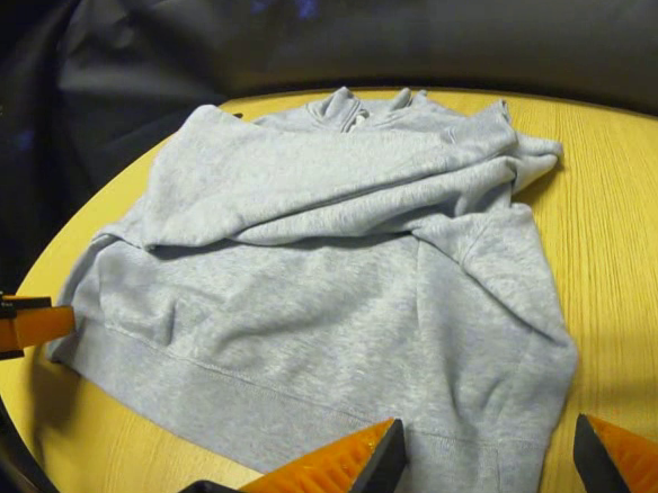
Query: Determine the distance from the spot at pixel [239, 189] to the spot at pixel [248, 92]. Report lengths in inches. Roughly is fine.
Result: 18 inches.
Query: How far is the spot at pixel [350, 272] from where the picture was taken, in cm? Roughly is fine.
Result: 24 centimetres.
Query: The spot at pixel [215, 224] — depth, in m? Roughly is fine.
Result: 0.30 metres.
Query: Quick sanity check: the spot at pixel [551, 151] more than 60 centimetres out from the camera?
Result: No.
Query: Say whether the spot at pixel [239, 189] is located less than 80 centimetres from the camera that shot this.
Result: Yes.
